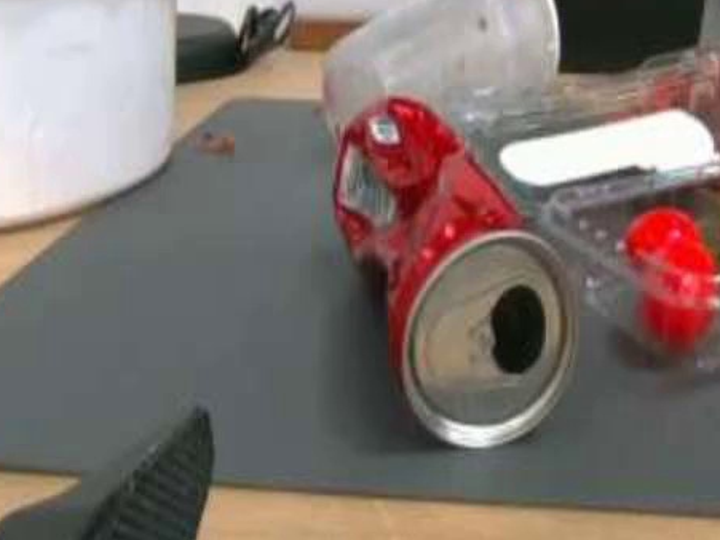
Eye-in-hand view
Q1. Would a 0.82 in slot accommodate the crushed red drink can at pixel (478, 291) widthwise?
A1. No

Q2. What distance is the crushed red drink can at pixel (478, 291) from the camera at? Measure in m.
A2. That's 0.221 m.

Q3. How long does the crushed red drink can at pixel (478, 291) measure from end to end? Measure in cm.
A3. I'd say 13.3 cm.

